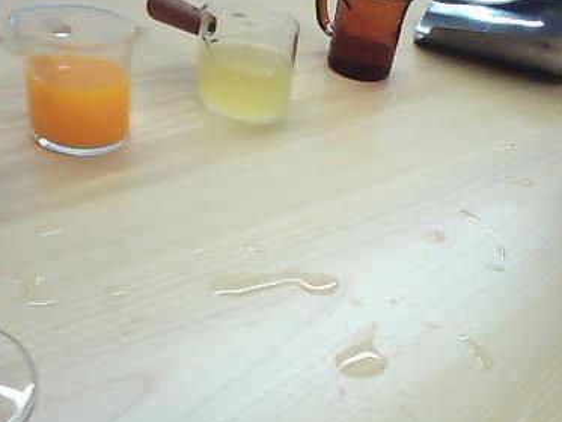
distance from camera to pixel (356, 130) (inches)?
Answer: 17.9 inches
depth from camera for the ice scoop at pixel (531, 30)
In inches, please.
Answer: 22.1 inches
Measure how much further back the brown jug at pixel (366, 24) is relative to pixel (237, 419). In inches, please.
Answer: 9.7 inches
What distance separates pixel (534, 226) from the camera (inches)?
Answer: 15.2 inches
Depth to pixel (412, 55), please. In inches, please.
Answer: 22.9 inches
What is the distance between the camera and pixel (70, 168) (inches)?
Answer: 14.6 inches
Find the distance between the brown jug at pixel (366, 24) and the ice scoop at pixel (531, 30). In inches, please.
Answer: 6.3 inches
